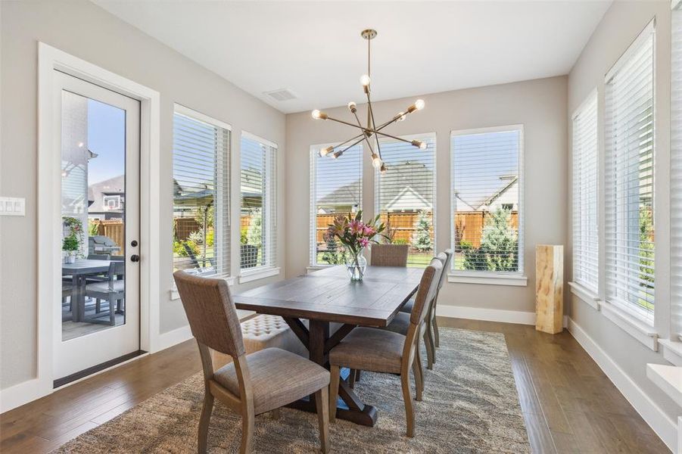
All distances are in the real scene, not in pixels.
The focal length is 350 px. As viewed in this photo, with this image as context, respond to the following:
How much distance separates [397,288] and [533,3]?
8.23 feet

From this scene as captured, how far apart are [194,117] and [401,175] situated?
8.85 feet

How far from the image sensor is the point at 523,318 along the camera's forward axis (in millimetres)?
4172

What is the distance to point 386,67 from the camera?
3.82 m

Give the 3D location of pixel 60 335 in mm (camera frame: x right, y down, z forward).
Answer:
(-2057, 798, 2539)

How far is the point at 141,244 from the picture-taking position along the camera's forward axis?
3.18m

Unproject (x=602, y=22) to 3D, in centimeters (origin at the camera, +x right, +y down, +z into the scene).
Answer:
(224, -175, 296)

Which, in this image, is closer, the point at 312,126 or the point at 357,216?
the point at 357,216

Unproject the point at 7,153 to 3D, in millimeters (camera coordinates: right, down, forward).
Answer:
(-2116, -468, 2191)

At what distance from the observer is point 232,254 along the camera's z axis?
4.25m

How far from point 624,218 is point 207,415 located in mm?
3105

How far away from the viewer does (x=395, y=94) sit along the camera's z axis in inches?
181

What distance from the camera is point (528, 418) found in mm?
2111

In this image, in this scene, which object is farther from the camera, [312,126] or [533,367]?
[312,126]

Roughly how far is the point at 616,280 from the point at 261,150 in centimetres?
426

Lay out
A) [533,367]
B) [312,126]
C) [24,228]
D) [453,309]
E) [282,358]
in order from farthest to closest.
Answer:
[312,126], [453,309], [533,367], [24,228], [282,358]

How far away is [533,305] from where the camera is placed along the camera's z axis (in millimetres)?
4148

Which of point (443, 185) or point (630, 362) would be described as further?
point (443, 185)

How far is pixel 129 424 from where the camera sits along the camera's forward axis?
202cm

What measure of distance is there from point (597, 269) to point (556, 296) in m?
0.77

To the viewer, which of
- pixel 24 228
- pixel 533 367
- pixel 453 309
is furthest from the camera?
pixel 453 309

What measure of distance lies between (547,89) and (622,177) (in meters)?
1.93

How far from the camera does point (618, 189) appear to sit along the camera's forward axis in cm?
274
